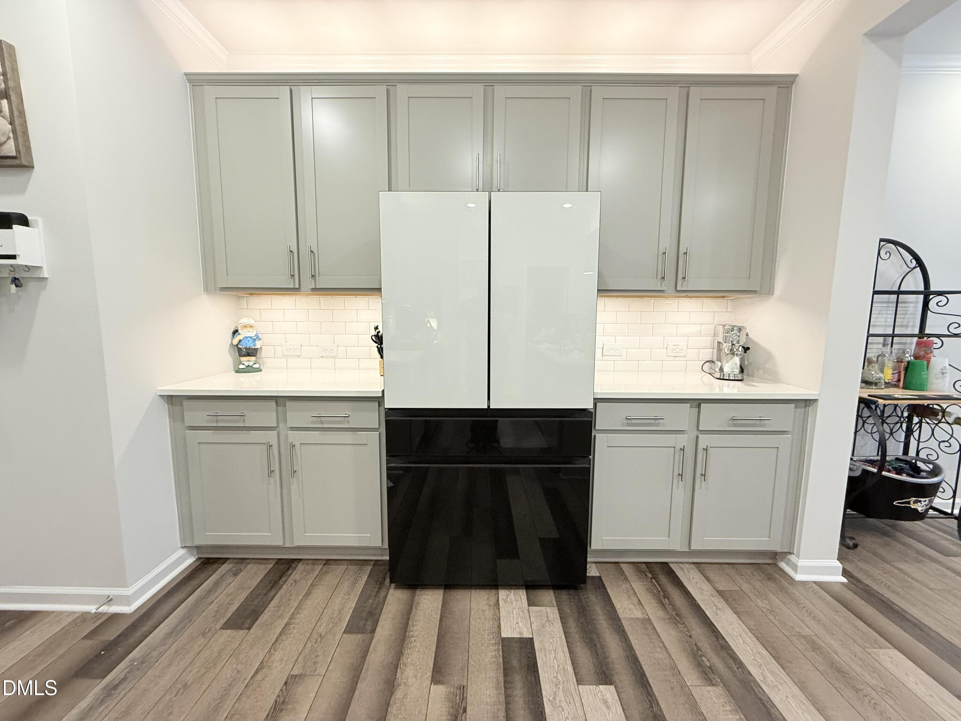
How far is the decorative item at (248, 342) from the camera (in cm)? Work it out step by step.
Edges: (245, 317), (247, 373)
Real span ~ 34.4 cm
Span in the image = sqrt((247 - 245)**2 + (373 - 317)**2) = 56 px
Focal length ~ 390 px
Distance = focal length * real span / span in the image = 390 * 34.4 / 56 = 239.6 cm
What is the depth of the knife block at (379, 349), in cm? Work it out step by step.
Edges: (373, 327), (383, 370)
Real span ~ 26.5 cm
Span in the image = sqrt((383 - 373)**2 + (370 - 327)**2) = 44 px
Distance = focal length * real span / span in the image = 390 * 26.5 / 44 = 234.9 cm
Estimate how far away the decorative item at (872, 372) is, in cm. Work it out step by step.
Edges: (869, 355), (869, 388)
Real span ~ 19.9 cm
Span in the image = 388 - 355 = 33 px
Distance = focal length * real span / span in the image = 390 * 19.9 / 33 = 235.2 cm
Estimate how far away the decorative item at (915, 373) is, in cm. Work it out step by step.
Edges: (915, 359), (915, 390)
Real span ~ 18.7 cm
Span in the image = 390 - 359 = 31 px
Distance = focal length * real span / span in the image = 390 * 18.7 / 31 = 235.3 cm
